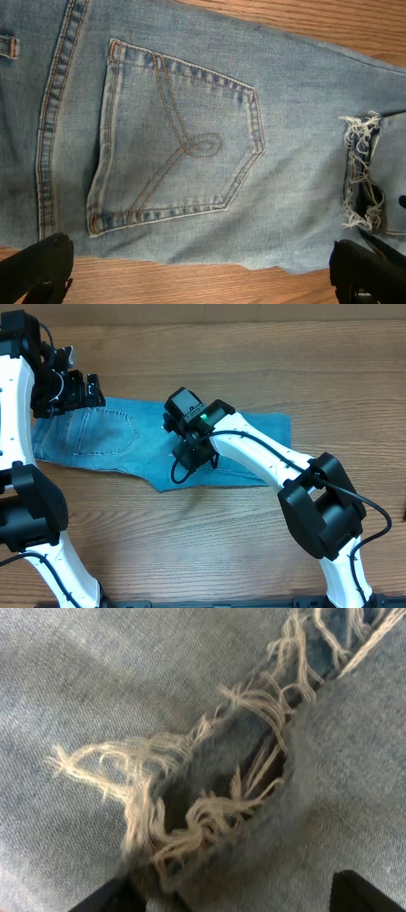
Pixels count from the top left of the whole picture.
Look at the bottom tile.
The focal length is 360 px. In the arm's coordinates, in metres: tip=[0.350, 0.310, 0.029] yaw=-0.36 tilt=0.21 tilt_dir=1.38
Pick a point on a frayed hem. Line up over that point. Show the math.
Frayed hem: at (219, 787)
Spot straight below the gripper: (240, 845)
Gap right in the image ≈ -0.006 m
Gap up in the image ≈ 0.020 m
Image right, in the arm's axes = (cos(yaw), sin(yaw)) = (cos(-0.36), sin(-0.36)) = (0.936, -0.352)
Image up, in the arm's axes = (-sin(yaw), cos(yaw)) = (0.352, 0.936)
Move = gap right × image right + gap up × image up = -0.006 × (0.936, -0.352) + 0.020 × (0.352, 0.936) = (0.001, 0.021) m
New position = tip + move = (0.350, 0.310) + (0.001, 0.021) = (0.351, 0.331) m
Distance to move = √(0.001² + 0.021²) = 0.021 m
Lined up to begin with (within 0.02 m)? 0.021 ≥ 0.02, so no
